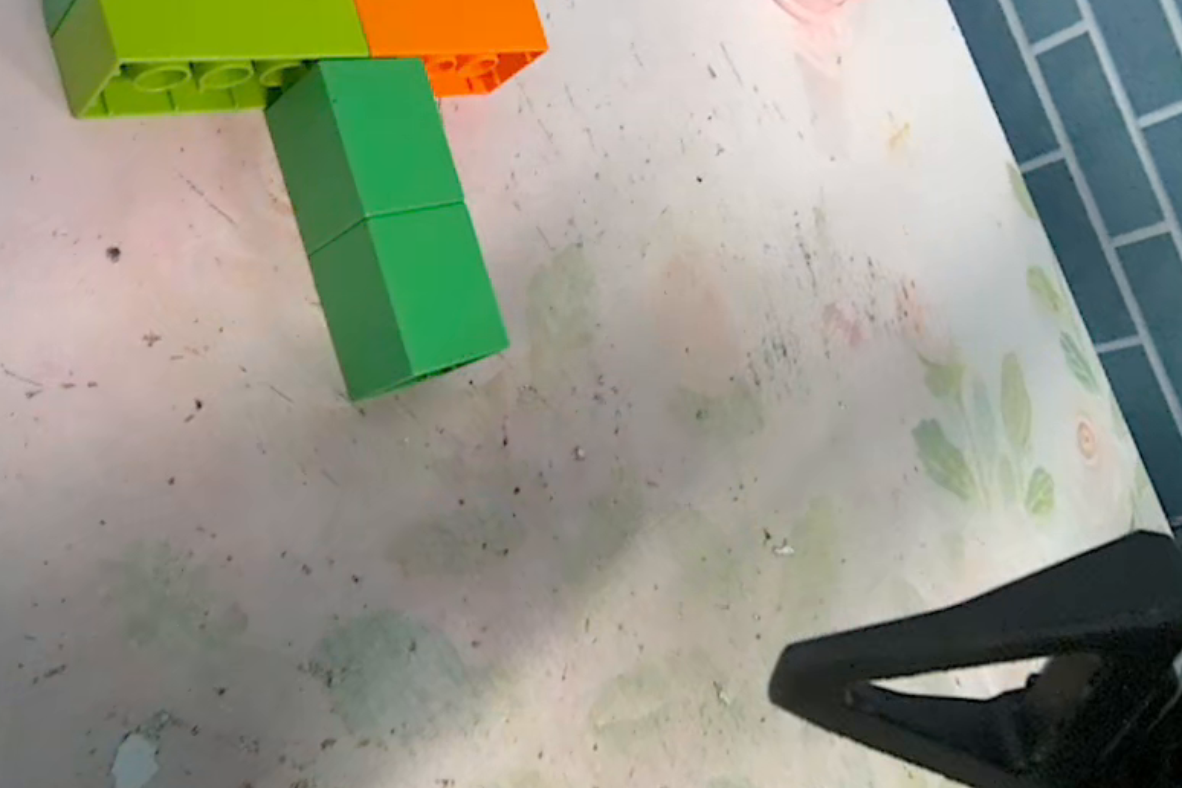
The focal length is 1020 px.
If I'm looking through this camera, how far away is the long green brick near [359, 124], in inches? 10 in.
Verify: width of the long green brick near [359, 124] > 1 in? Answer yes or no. Yes.
